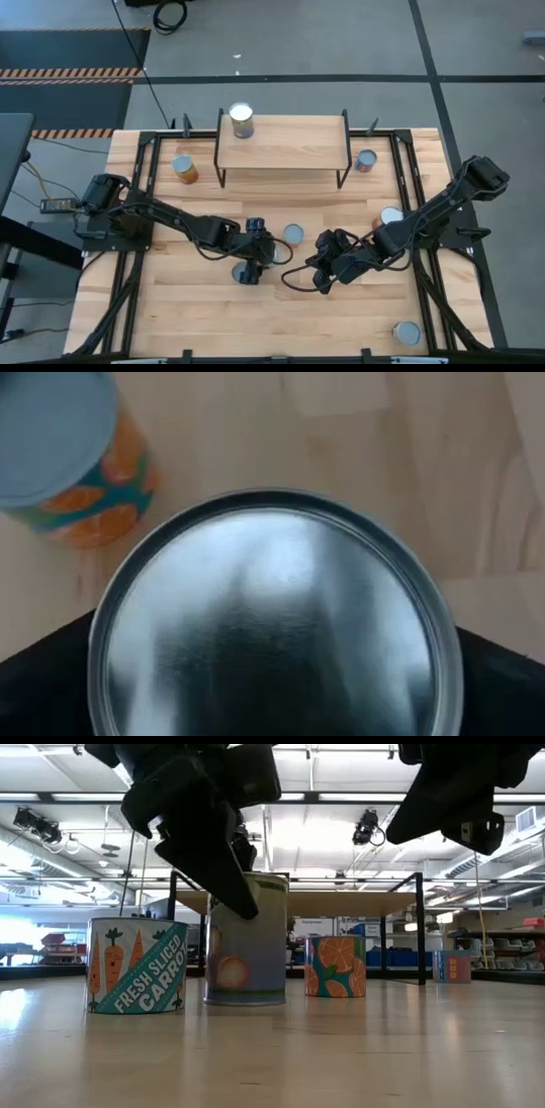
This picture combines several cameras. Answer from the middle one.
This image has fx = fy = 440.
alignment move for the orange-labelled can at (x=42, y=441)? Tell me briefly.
7.3cm left and 4.0cm up to line up with the orange-labelled can at (x=42, y=441).

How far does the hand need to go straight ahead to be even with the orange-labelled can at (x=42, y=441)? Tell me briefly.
The orange-labelled can at (x=42, y=441): 5.6cm.

